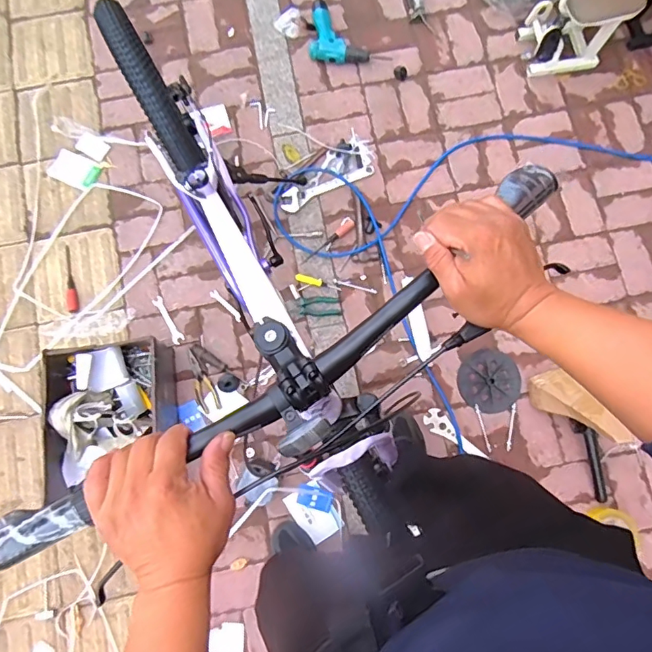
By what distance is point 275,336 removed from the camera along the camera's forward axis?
494 mm

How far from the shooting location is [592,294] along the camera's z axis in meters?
1.38

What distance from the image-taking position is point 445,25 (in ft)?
5.05

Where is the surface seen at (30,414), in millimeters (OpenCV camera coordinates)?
(-793, 237, 1328)

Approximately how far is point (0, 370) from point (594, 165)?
5.825ft

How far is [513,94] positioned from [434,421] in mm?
1009

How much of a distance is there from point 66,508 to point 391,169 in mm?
1252

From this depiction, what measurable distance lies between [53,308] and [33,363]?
0.520 ft

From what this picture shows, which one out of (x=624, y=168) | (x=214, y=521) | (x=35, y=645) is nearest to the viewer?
(x=214, y=521)

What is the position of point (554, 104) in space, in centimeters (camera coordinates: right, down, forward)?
(68.8, -66.8, 149.2)

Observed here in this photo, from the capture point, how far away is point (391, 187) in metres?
1.44

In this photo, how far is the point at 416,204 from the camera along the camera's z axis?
56.28 inches

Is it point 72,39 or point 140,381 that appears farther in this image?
point 72,39

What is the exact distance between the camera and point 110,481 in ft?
1.37

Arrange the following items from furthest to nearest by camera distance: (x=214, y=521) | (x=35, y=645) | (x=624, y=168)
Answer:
(x=624, y=168)
(x=35, y=645)
(x=214, y=521)

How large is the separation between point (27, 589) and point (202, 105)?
1.42 meters

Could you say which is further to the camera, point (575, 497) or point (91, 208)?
point (91, 208)

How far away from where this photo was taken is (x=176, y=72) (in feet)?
5.04

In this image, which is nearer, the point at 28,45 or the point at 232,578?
the point at 232,578

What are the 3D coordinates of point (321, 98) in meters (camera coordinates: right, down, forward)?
(-0.013, -0.695, 1.512)

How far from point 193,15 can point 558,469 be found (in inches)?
67.99

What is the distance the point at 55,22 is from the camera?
1584mm

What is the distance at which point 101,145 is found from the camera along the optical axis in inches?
58.38
